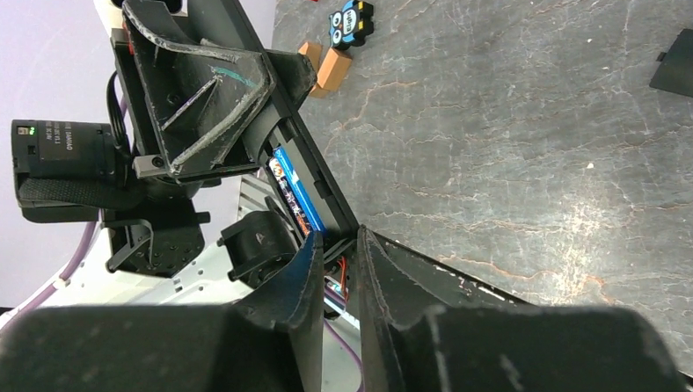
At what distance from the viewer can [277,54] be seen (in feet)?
0.523

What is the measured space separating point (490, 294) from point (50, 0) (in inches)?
26.25

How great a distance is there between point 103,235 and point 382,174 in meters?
0.294

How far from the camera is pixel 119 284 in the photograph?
323mm

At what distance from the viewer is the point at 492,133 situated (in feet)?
1.153

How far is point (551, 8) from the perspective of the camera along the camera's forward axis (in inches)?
12.20

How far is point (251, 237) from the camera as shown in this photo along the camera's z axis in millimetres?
431

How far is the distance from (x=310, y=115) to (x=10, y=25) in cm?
40.9

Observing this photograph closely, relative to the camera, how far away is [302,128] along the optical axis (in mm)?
154

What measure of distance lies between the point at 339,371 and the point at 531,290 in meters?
0.306

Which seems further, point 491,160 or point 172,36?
point 491,160

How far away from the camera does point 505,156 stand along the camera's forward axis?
343mm

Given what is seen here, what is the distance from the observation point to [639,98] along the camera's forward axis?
26.6 centimetres

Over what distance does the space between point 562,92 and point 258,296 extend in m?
0.313

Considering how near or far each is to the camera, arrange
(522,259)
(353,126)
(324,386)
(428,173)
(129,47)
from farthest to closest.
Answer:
1. (324,386)
2. (353,126)
3. (428,173)
4. (522,259)
5. (129,47)

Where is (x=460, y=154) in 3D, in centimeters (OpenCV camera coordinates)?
(11.3, -4.2, 37.8)

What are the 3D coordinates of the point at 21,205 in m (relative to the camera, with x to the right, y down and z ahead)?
(-0.205, 0.006, 0.237)

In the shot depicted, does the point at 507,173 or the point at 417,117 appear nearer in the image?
the point at 507,173

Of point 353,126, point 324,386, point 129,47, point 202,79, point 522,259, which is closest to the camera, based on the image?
point 202,79

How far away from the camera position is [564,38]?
0.303 m

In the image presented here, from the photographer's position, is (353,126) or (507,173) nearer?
(507,173)

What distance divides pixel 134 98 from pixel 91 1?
0.476m

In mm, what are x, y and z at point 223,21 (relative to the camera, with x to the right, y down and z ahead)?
(-56, -80, 173)
